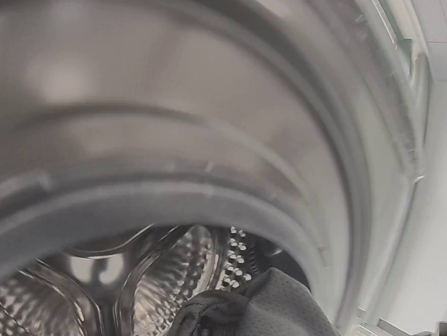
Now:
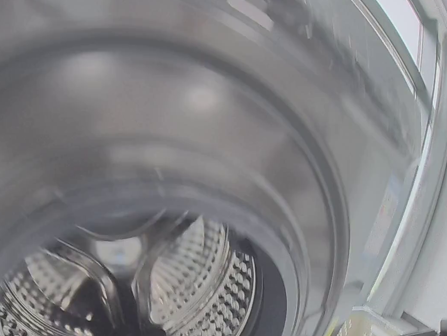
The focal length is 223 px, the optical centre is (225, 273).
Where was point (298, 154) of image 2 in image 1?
[339, 154]
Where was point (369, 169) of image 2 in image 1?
[388, 177]
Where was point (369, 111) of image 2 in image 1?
[394, 117]
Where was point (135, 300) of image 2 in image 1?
[116, 321]
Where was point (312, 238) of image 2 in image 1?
[338, 250]
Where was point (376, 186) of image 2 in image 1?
[390, 196]
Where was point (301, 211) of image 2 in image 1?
[333, 220]
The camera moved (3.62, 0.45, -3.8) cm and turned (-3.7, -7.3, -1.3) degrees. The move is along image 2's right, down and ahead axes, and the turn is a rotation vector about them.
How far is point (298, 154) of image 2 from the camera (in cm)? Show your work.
In image 1: (339, 154)
Lens distortion: too large to triangulate
Depth ≈ 14.4 cm
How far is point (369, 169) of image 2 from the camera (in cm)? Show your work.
In image 1: (388, 177)
Lens distortion: too large to triangulate
Depth ≈ 18.3 cm
